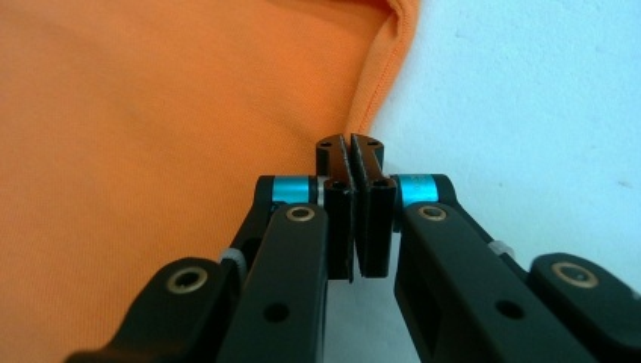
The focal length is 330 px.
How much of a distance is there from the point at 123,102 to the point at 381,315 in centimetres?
14.2

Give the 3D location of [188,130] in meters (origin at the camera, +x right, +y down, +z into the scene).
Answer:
(-0.055, -0.021, 0.137)

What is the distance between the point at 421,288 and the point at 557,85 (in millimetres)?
106

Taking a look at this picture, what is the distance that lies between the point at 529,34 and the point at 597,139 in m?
0.052

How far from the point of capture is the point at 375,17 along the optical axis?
14.8 centimetres

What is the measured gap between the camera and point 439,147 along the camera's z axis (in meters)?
0.118

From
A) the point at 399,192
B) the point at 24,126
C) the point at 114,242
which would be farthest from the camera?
the point at 24,126

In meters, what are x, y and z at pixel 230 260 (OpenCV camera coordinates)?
(-0.018, 0.016, 0.066)

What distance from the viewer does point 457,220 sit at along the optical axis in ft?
0.236

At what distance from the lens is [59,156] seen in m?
0.140

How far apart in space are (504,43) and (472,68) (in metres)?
0.020

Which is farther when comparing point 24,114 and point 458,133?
point 24,114

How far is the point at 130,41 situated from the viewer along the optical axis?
164 mm

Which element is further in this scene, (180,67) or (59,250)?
(180,67)

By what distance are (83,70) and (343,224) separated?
15.8 cm

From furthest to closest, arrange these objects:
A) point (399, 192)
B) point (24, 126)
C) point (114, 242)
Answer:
point (24, 126) > point (114, 242) > point (399, 192)

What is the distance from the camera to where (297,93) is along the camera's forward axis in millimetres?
137

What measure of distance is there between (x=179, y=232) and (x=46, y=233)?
0.176 ft

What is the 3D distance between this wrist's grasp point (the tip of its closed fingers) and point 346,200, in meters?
0.028

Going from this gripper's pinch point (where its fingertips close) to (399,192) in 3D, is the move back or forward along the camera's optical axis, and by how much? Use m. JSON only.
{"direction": "back", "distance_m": 0.026}

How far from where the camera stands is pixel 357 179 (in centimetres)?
9.5

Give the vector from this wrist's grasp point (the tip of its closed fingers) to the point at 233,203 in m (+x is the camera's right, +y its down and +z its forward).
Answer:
(-0.040, 0.002, 0.007)

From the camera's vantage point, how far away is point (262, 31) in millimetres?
155

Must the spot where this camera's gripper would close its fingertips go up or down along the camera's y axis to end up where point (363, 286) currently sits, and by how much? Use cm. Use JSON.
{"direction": "down", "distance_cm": 2.5}

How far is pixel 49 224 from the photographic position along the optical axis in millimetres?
125

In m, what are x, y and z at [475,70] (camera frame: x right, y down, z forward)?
(0.062, -0.044, 0.130)

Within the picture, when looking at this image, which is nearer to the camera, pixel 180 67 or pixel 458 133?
pixel 458 133
